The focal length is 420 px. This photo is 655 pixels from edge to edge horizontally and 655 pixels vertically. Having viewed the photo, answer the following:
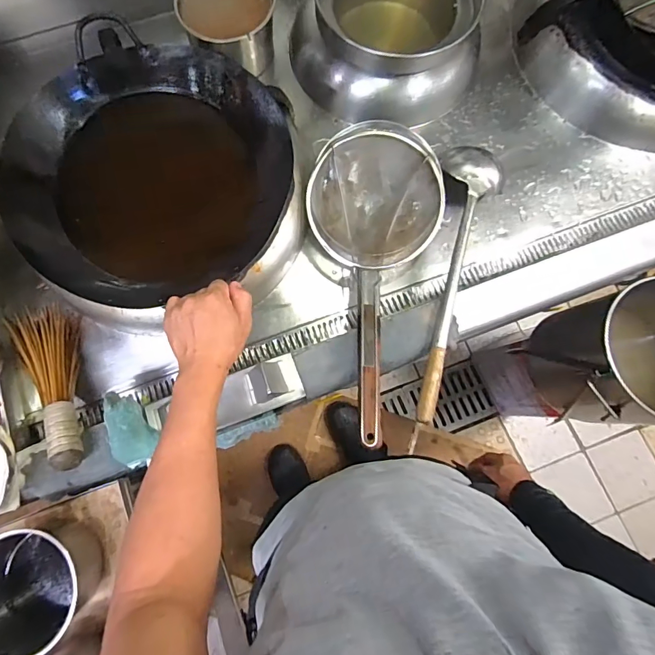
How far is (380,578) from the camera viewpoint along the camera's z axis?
1.104ft

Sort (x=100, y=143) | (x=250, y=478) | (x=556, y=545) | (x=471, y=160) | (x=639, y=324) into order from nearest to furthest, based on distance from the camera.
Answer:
(x=556, y=545), (x=100, y=143), (x=471, y=160), (x=639, y=324), (x=250, y=478)

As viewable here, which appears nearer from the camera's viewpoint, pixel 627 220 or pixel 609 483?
pixel 627 220

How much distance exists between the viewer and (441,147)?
2.885 ft

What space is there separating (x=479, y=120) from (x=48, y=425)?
0.986 m

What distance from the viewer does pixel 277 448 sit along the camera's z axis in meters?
1.420

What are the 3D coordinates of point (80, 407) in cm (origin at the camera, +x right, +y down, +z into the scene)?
(-45.9, 14.5, 73.0)

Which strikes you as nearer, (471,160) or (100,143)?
(100,143)

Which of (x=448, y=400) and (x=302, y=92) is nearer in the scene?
(x=302, y=92)

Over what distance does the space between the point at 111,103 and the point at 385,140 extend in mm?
474

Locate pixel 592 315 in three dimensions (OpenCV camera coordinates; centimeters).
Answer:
(53.7, -3.0, 93.6)

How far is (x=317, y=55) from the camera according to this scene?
0.841 metres

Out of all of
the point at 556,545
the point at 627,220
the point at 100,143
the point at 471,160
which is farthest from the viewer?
the point at 627,220

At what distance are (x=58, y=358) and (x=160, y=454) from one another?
1.277 feet

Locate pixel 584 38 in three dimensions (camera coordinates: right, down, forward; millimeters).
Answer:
(483, -558, 835)

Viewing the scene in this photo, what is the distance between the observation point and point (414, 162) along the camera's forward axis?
2.487 feet

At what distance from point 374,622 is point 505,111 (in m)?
0.949

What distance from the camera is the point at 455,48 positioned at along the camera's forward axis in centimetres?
84.1

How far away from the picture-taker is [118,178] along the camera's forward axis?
68.1 centimetres

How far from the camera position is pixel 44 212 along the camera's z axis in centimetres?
56.4

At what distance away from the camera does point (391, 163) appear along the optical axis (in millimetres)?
761

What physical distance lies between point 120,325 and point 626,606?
75.9 cm

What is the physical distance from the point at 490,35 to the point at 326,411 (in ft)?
3.695
